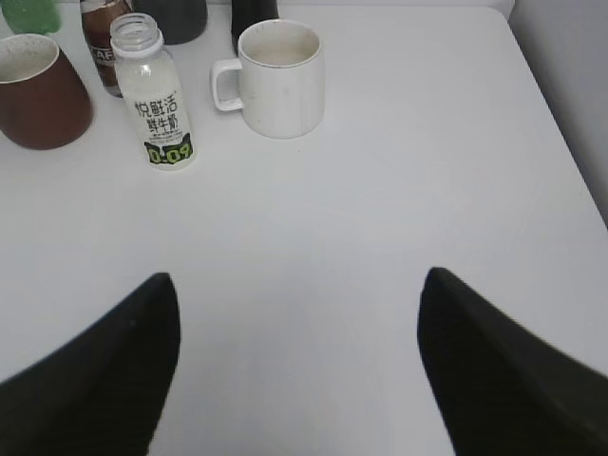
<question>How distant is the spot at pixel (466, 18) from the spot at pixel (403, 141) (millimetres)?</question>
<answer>Close to 235 millimetres.</answer>
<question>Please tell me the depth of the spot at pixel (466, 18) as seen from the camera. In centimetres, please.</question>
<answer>I'd estimate 59.4 centimetres.</answer>
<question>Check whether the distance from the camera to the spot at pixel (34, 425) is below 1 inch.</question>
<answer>no</answer>
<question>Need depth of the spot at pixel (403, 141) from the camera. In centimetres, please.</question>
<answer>47.3 centimetres, roughly.</answer>
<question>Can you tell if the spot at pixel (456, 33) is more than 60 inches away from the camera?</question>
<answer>no</answer>
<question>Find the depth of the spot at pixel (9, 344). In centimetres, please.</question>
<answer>35.5 centimetres or so.</answer>
